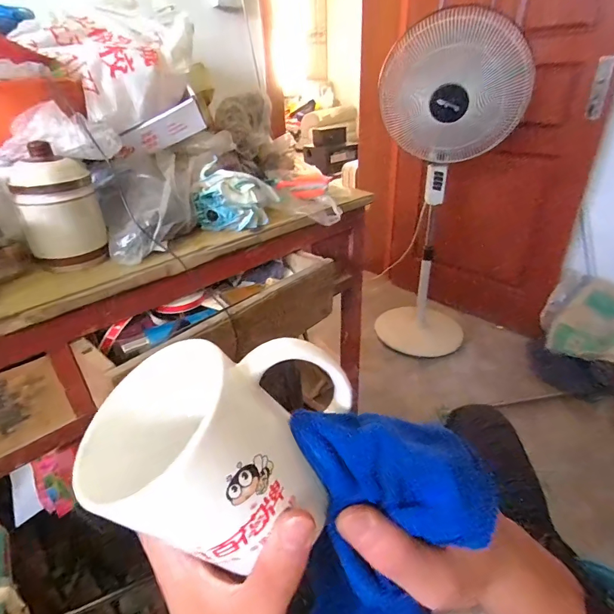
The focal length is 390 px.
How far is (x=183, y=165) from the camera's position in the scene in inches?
25.28

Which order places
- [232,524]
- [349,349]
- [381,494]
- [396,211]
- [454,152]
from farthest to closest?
[396,211] → [454,152] → [349,349] → [381,494] → [232,524]

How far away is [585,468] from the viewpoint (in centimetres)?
115.5

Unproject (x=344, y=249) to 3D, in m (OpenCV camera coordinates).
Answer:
(0.085, -0.127, 0.864)

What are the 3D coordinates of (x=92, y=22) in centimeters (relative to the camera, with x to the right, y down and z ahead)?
(-35.2, -46.7, 63.2)

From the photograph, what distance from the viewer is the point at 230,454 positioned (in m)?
0.156

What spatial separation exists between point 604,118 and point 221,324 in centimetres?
128.6

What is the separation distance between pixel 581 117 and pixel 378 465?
4.849 ft

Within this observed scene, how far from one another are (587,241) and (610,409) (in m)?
0.673

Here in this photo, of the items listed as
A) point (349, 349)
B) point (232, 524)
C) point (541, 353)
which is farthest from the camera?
point (541, 353)

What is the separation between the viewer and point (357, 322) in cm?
97.7

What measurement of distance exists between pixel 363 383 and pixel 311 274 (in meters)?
1.186

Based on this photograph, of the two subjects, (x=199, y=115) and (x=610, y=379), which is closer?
(x=199, y=115)

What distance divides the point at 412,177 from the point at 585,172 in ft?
2.201

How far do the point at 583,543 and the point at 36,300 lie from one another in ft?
4.240

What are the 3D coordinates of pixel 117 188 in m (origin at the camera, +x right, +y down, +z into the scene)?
(-0.292, -0.183, 0.599)

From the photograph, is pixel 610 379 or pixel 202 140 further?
pixel 610 379

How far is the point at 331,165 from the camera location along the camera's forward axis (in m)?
2.580

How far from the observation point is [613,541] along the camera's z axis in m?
0.954

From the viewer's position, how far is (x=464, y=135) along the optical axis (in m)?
1.208

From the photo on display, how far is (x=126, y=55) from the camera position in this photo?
564 millimetres

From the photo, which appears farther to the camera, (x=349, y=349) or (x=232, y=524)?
(x=349, y=349)

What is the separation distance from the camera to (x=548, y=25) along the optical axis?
1.275 metres
